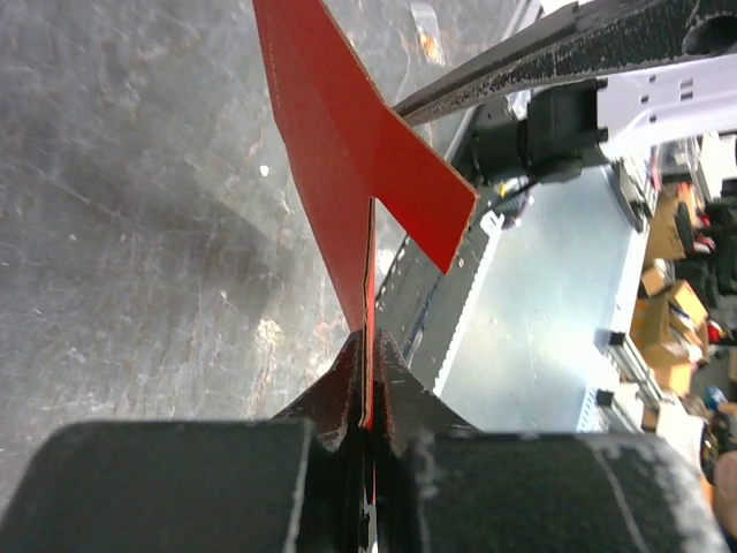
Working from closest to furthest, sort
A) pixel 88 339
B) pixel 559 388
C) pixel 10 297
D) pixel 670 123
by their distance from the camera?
pixel 10 297, pixel 88 339, pixel 670 123, pixel 559 388

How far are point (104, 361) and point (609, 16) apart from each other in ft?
0.953

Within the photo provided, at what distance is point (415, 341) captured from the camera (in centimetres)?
44.5

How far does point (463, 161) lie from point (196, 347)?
340mm

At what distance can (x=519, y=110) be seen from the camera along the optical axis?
597mm

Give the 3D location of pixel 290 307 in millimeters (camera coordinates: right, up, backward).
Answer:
(-67, -23, -354)

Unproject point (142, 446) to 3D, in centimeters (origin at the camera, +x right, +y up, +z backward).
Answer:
(-1.7, -1.2, -3.2)

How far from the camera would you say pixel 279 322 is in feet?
1.137

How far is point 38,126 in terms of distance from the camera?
0.246m

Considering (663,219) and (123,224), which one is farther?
(663,219)

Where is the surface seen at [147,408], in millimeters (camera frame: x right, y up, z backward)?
(-143, -82, -281)

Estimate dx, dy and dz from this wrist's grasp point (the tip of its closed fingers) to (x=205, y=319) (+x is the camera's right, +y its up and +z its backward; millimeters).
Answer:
(-114, -9, -159)

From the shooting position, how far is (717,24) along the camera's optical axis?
94 mm

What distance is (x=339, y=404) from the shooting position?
3.40 inches

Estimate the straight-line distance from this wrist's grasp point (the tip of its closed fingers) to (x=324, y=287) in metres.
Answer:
0.232

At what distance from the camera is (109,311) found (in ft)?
0.879

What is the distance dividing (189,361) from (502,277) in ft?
1.271

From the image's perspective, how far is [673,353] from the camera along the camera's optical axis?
237.2cm

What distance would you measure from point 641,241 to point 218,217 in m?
0.897

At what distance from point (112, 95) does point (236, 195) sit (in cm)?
9.5

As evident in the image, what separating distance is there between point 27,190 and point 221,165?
115mm

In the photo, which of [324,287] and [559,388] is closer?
[324,287]

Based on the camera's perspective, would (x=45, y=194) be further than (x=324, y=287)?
No

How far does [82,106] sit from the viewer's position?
0.260 m

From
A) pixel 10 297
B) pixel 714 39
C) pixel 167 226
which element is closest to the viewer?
pixel 714 39

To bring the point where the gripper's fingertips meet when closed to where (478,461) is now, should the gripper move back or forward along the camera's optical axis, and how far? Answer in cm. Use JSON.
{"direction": "back", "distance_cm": 11.2}

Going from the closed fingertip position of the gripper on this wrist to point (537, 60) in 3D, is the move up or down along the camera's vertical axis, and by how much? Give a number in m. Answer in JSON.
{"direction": "up", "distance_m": 0.072}
